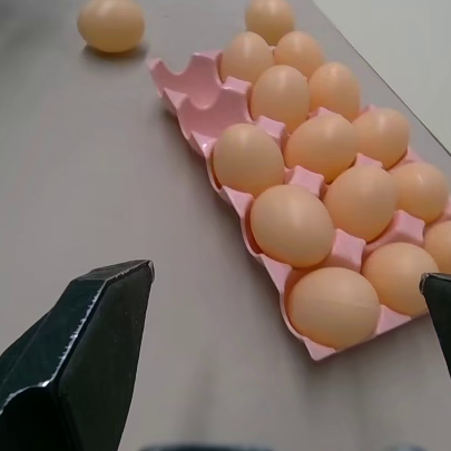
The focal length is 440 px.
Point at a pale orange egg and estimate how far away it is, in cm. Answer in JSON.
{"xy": [281, 91], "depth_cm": 27.9}
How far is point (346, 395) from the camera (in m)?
0.21
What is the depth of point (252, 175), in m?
0.23
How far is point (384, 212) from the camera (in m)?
0.24
